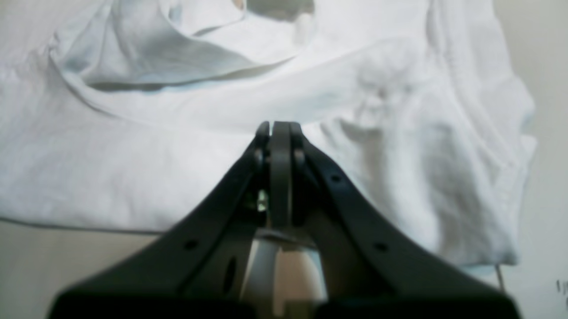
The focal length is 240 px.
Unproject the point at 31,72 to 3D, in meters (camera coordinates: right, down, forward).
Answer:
(-0.208, -0.072, 0.197)

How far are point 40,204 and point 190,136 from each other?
110 mm

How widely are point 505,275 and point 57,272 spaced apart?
0.243m

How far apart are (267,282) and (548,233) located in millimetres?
141

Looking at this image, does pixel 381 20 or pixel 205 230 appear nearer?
pixel 205 230

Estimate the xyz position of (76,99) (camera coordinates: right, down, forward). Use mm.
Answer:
(-152, -44, 177)

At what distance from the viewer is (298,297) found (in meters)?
0.120

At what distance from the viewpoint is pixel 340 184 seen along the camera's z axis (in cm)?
8.0

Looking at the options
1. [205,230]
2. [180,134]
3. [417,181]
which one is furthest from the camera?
[180,134]

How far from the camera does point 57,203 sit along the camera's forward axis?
15.5cm

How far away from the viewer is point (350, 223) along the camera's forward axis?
0.212 feet

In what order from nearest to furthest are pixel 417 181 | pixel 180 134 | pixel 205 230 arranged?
1. pixel 205 230
2. pixel 417 181
3. pixel 180 134

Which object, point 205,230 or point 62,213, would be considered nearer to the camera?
point 205,230

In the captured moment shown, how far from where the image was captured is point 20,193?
164mm

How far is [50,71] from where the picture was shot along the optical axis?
0.191 meters

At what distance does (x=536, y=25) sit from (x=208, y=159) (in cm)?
21.9

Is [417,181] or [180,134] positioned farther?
[180,134]

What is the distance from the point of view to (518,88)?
137mm

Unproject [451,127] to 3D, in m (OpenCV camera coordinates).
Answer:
(0.080, -0.015, 0.116)

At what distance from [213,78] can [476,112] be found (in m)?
0.161

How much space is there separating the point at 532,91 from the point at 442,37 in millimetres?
59

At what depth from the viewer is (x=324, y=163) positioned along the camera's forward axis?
0.090m

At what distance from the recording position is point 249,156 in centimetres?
9.5
